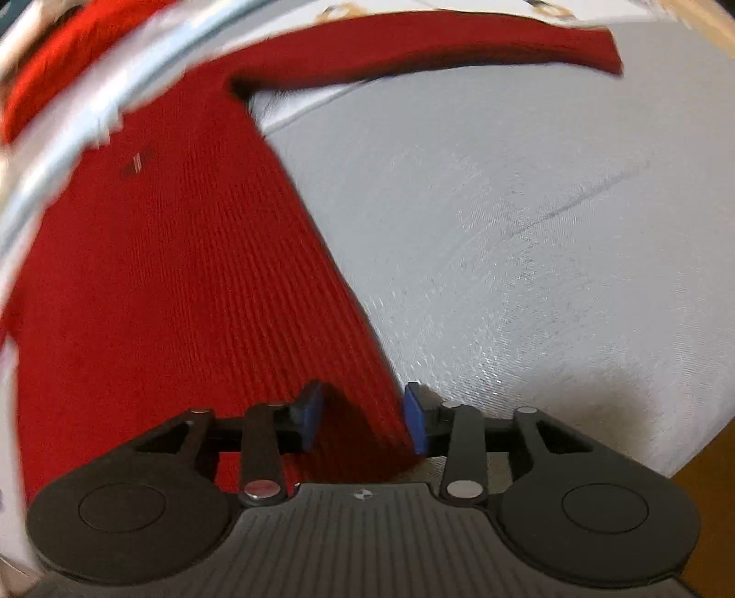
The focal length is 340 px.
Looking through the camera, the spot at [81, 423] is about 17.1 centimetres away.
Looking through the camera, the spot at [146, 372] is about 17.9 centimetres away.
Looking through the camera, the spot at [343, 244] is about 21.3 centimetres away.
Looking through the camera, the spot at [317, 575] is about 3.8 centimetres away.
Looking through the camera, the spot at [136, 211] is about 23.6 centimetres away.
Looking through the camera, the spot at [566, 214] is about 18.3 centimetres away.
